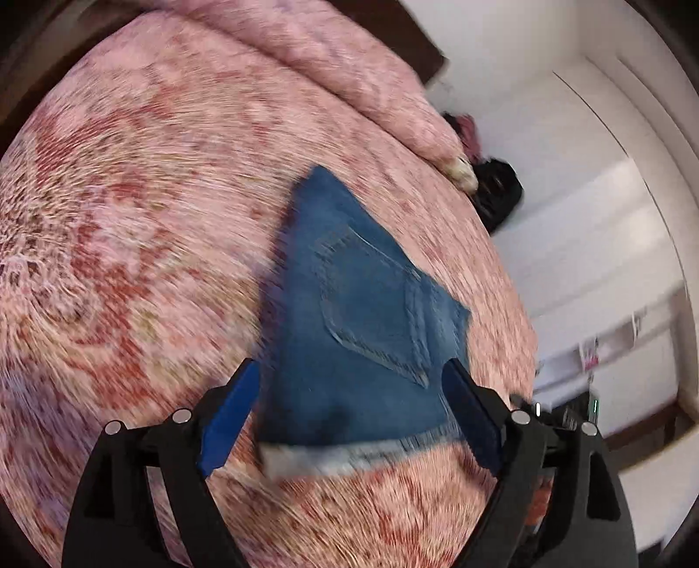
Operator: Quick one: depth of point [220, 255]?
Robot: 16.1 cm
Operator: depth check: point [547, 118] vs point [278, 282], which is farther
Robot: point [547, 118]
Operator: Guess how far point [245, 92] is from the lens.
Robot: 27.2 cm
